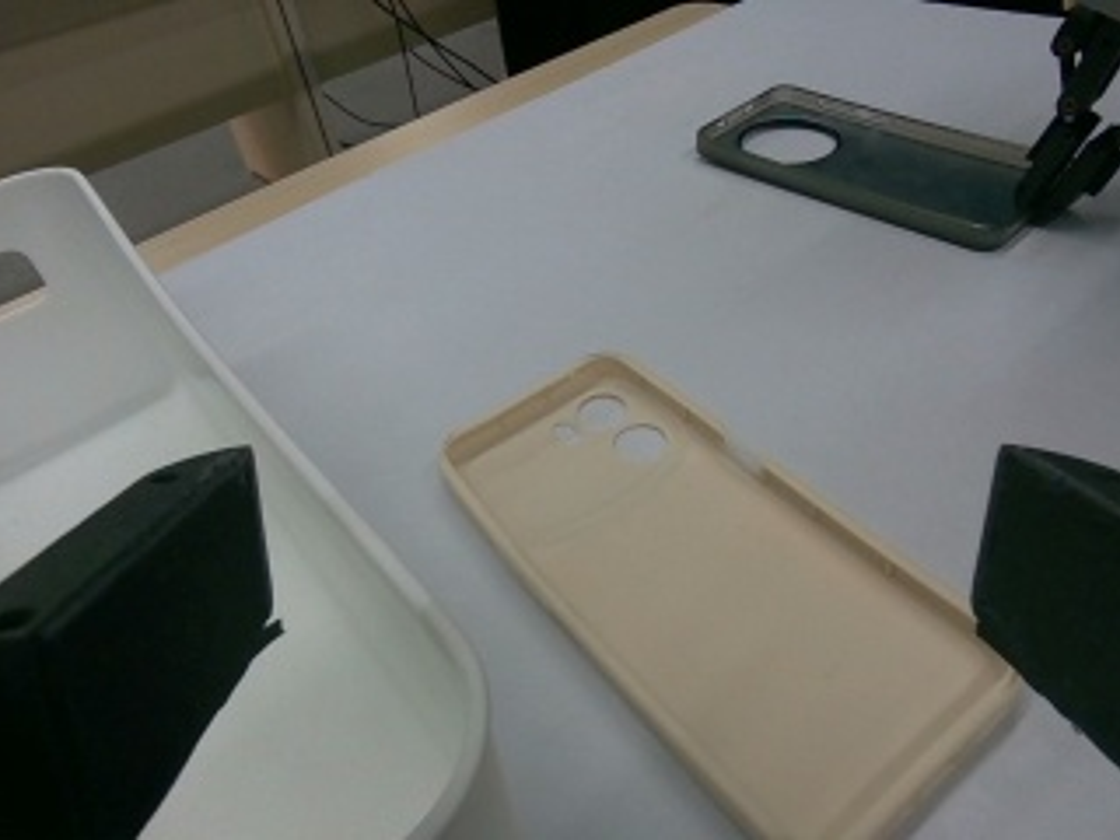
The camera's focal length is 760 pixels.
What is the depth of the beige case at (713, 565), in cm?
22.5
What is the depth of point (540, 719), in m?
0.19
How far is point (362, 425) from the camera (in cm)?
28.3
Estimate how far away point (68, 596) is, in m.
0.06
